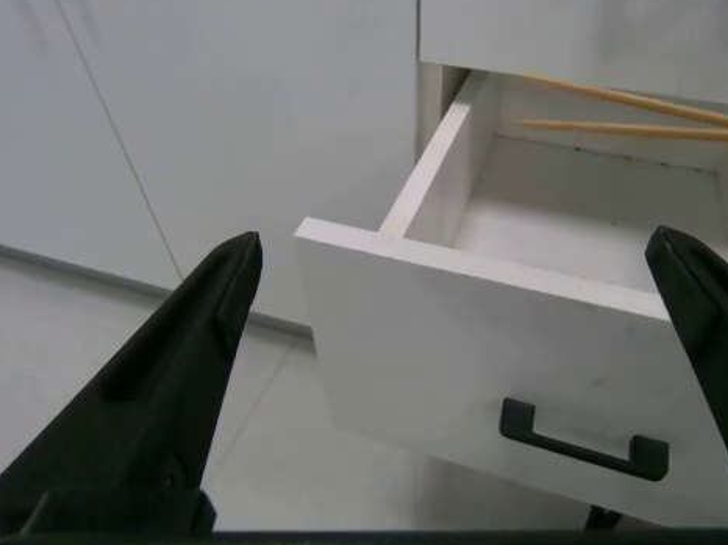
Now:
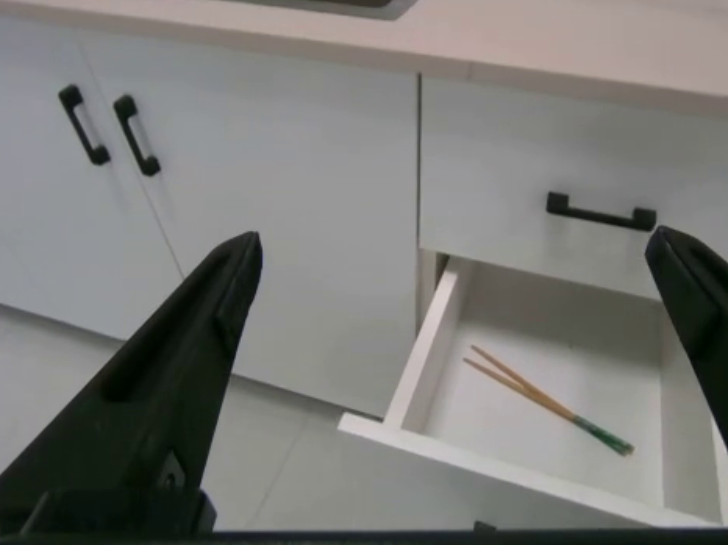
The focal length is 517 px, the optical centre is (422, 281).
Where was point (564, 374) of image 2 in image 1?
[608, 255]
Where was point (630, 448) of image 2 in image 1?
hidden
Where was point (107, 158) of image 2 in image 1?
out of view
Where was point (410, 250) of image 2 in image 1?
[407, 68]
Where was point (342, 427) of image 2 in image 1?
[302, 233]
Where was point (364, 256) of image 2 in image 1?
[348, 88]
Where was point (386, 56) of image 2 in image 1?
out of view
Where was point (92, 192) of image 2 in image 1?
[5, 31]
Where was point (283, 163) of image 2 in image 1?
out of view
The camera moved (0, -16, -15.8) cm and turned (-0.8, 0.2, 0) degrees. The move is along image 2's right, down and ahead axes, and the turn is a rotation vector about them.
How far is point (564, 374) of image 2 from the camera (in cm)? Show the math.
Match in image 1: (608, 255)
Lens distortion: small
With the camera's turn undone = (608, 255) rotated by (0.8, -0.2, 0) degrees = (606, 248)
Disparity in y = 248 - 374 = -126 px
Pixels from centre = 248 - 281 = -33 px
Depth = (focal length · move down - pixels from centre · move ahead) / disparity = (517 · (-16) - (-33) · (-15.8)) / (-126) = (-8272 - 521.4) / (-126) = -8793.4 / (-126) = 69.8 cm
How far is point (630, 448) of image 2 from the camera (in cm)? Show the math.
Match in image 1: hidden, so can't triangulate
Estimated depth ≈ 62.3 cm
